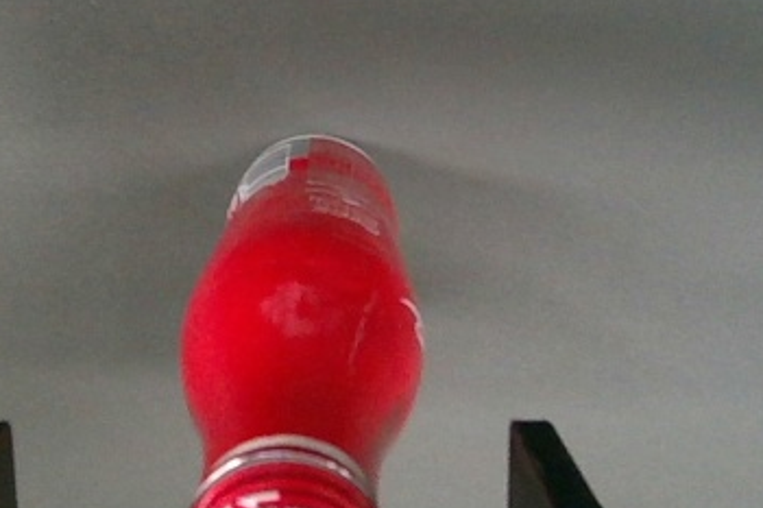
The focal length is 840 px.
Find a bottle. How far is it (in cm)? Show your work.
Location: (301, 328)
Edges: (187, 401), (412, 406)
Apparent span = sqrt((412 - 187)^2 + (406 - 401)^2) = 225 px
True span ≈ 4.1 cm
Distance from the camera = focal length * true span / apparent span = 840 * 4.1 / 225 = 15.3 cm
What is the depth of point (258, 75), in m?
0.271
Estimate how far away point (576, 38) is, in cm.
26.6
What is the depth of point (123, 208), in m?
0.281
